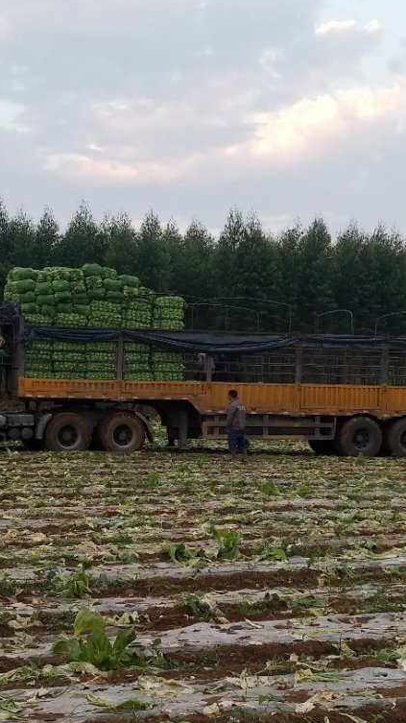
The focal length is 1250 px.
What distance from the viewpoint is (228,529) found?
14.1 m

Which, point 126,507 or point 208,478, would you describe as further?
point 208,478

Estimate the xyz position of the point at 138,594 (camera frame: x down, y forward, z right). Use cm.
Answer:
(202, 1080, -56)

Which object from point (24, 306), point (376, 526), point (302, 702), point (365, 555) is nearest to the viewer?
point (302, 702)

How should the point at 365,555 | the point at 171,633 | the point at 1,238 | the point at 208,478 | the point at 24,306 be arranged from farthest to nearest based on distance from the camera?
the point at 1,238 → the point at 24,306 → the point at 208,478 → the point at 365,555 → the point at 171,633

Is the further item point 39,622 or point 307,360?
point 307,360

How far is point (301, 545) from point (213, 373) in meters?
15.8

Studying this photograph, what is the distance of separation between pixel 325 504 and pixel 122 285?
12.0 m

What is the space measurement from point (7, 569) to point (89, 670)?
13.9 feet

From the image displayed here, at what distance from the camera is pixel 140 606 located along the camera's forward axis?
1017cm

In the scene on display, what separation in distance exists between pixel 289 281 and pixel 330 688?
5913 cm

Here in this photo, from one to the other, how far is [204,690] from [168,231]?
2401 inches

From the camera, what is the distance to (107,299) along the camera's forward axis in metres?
28.7

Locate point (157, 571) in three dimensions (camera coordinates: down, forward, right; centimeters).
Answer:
(201, 1190, -43)

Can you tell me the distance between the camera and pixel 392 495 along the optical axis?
19847mm

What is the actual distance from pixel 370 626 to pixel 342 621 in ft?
0.86

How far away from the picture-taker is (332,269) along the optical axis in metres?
65.9

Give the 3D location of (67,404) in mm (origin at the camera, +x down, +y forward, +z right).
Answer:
(977, 28247, -3049)

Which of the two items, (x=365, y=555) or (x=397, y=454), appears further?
(x=397, y=454)

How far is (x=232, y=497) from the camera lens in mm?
19000

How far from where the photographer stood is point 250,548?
1342 centimetres

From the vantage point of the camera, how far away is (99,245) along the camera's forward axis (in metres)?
64.0

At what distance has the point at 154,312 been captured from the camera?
2926 cm
